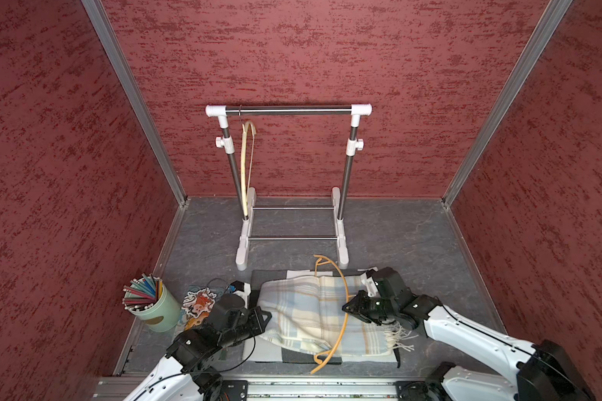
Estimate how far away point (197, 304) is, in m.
0.91
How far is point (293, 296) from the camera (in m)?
0.88
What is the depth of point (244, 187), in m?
0.75
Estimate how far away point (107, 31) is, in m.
0.76
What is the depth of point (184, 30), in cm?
77.3
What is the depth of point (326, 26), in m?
0.76
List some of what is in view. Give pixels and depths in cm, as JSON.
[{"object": "aluminium front rail", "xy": [270, 397], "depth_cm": 76.8}]
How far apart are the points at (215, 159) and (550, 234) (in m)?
1.12
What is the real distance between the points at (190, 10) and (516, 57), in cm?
94.0
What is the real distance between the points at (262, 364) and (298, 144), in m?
0.76
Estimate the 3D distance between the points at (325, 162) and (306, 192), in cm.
18.6
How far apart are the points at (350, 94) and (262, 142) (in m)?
0.36
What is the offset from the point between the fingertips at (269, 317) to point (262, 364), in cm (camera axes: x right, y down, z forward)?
-2.4, 14.2, 1.5
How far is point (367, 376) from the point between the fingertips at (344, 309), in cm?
19.3
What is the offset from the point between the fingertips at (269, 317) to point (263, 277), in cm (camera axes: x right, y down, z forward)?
-4.5, -7.6, 18.9
